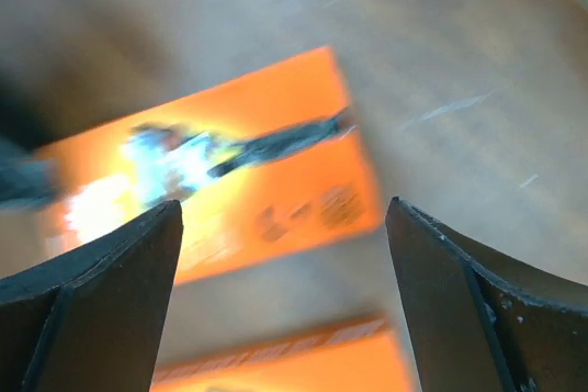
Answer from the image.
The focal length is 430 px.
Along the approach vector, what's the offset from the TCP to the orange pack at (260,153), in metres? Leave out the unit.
0.071
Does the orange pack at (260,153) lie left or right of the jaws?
left
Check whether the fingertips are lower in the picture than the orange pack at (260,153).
yes
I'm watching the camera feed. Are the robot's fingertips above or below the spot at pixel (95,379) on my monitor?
above
